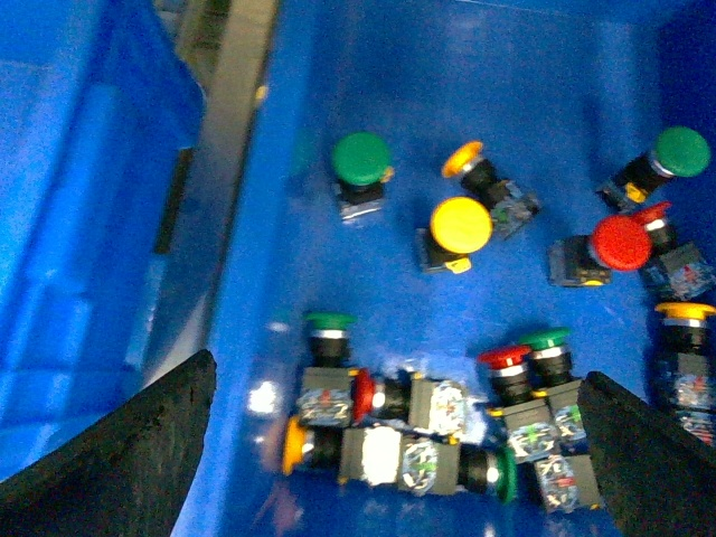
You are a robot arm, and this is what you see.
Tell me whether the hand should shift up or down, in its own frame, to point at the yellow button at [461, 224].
down

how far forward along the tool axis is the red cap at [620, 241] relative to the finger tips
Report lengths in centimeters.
17.8 cm

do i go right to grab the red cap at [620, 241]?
yes

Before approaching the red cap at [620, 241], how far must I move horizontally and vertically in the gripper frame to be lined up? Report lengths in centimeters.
16.0 cm to the right, 5.4 cm down

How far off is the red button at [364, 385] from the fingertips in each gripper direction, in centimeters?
0.4 cm to the left, 13.9 cm down, 13.8 cm forward

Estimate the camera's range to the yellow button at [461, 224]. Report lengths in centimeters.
28.2 cm

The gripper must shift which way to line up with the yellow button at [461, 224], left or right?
right

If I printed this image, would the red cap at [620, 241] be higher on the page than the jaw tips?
yes

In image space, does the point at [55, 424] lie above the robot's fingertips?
no

